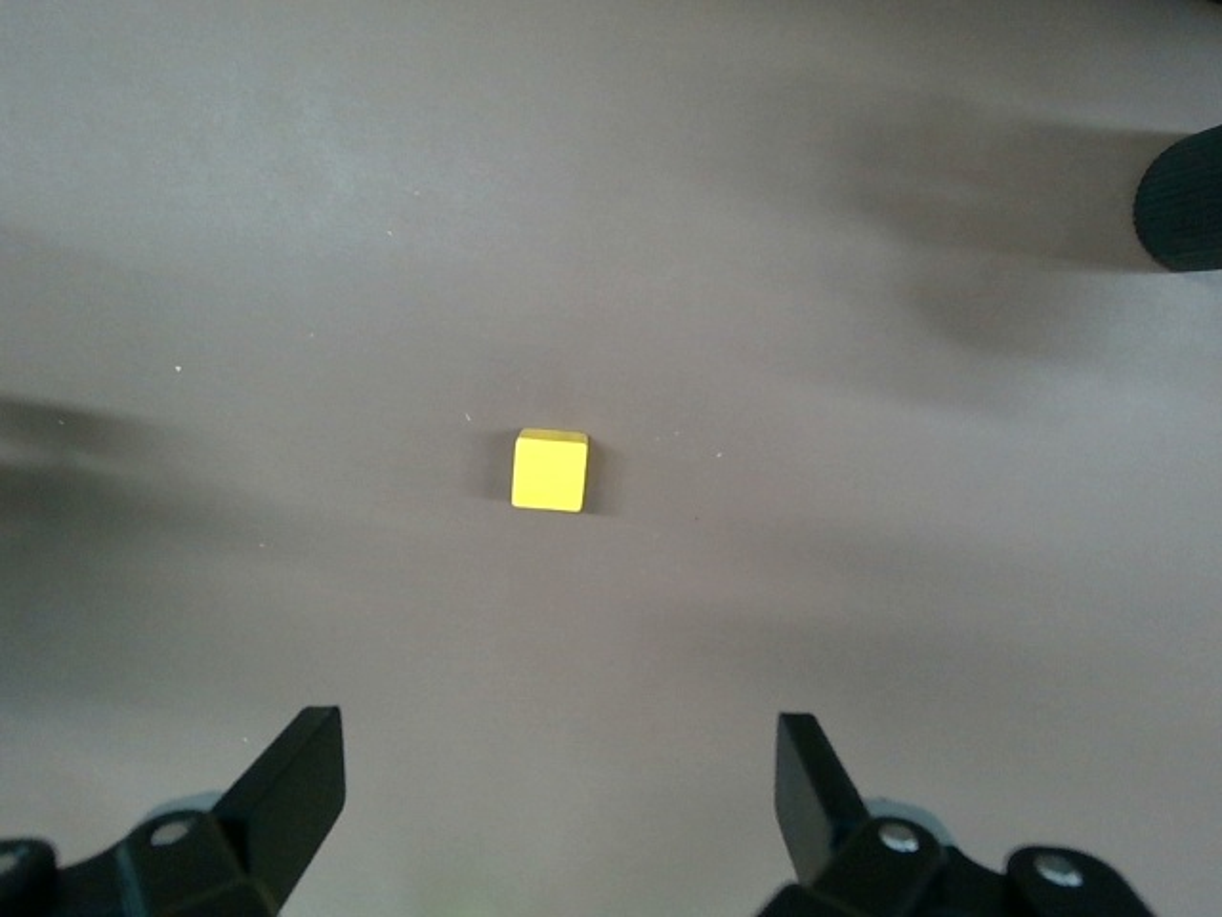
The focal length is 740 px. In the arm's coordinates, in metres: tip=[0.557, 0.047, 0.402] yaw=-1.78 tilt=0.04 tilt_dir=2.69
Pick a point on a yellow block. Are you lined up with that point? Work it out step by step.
Yellow block: at (548, 457)
Going straight down, the gripper lands at: (601, 456)
Offset right in the image ~ -0.035 m
Offset up in the image ~ 0.008 m
Image right, in the arm's axes = (cos(yaw), sin(yaw)) = (cos(-1.78), sin(-1.78)) = (-0.208, -0.978)
Image up, in the arm's axes = (-sin(yaw), cos(yaw)) = (0.978, -0.208)
Move = offset right * image right + offset up * image up = -0.035 * (-0.208, -0.978) + 0.008 * (0.978, -0.208) = (0.015, 0.033) m
New position = tip + move = (0.557, 0.047) + (0.015, 0.033) = (0.572, 0.080) m
Distance to move = sqrt(0.015**2 + 0.033**2) = 0.036 m
Lined up (within 0.02 m)? 0.036 >= 0.02, so no
